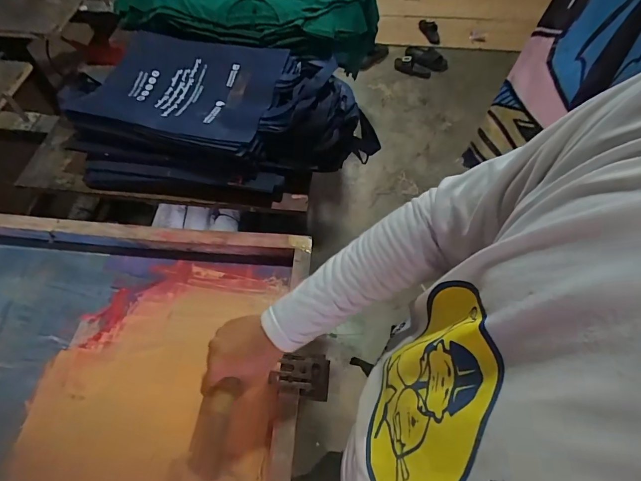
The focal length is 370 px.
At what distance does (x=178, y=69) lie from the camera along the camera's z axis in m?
0.84

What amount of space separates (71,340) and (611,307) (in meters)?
0.71

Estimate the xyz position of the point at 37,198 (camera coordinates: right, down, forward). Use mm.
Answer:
(-689, -101, 894)

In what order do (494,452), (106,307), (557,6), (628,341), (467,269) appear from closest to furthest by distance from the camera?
(628,341) < (494,452) < (467,269) < (106,307) < (557,6)

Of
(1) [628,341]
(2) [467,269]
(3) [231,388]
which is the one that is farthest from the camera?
(3) [231,388]

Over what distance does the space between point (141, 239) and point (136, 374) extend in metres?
0.23

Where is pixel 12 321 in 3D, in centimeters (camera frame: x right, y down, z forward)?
(-51.3, 13.5, 61.0)

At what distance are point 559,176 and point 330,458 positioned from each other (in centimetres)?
109.5

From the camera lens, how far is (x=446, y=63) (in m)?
2.54

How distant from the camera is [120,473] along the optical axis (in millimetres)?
488

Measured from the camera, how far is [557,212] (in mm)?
243

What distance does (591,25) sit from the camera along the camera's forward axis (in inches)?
42.40

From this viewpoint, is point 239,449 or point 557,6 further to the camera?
point 557,6

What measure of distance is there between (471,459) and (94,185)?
80.4 cm

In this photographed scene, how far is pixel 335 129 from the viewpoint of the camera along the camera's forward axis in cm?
78.6

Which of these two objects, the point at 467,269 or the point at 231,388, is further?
the point at 231,388

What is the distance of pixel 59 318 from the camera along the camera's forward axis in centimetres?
61.7

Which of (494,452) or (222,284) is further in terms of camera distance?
(222,284)

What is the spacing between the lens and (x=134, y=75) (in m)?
0.84

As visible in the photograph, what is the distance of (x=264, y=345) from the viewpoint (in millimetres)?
464

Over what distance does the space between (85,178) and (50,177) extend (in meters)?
0.07

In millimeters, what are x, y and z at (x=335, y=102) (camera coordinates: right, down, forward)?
(30, -279, 742)

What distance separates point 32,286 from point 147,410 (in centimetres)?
31.6
